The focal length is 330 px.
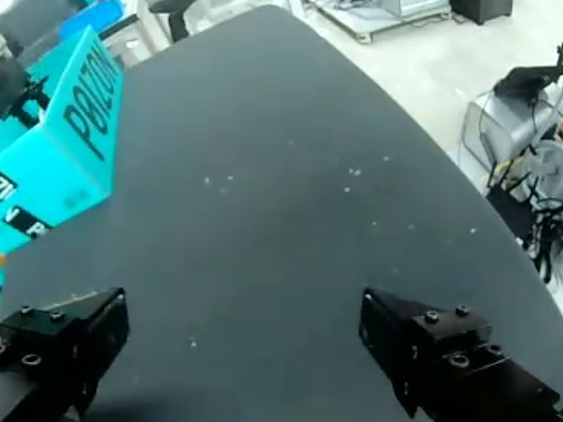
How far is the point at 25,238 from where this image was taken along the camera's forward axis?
41.6 cm

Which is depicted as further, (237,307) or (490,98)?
(490,98)

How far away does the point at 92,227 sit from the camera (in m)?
0.401

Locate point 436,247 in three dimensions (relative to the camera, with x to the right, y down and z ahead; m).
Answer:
(0.145, 0.036, 0.278)

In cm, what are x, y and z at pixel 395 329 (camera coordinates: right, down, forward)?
(3.3, 3.4, 8.5)

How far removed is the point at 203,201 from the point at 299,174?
0.387 ft

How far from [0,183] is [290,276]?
0.407 m

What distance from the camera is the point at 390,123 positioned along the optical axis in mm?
369

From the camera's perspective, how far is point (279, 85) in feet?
1.515

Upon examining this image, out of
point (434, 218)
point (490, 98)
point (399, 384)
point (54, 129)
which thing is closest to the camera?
point (399, 384)

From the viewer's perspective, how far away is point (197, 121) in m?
0.463

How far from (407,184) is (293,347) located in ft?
0.637

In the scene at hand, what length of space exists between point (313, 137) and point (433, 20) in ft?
6.416

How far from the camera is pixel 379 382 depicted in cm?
23.0

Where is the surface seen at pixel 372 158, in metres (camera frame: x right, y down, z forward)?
(0.101, -0.056, 0.349)

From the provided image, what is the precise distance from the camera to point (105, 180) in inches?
16.64

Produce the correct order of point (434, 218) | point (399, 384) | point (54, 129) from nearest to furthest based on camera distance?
1. point (399, 384)
2. point (434, 218)
3. point (54, 129)

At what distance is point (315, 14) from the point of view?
202.6cm

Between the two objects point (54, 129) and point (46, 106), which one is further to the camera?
point (46, 106)

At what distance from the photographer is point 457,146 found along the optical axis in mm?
1061

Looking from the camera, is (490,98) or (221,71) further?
(490,98)

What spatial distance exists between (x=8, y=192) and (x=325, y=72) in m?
0.504

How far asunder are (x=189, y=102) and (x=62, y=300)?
36.8 centimetres
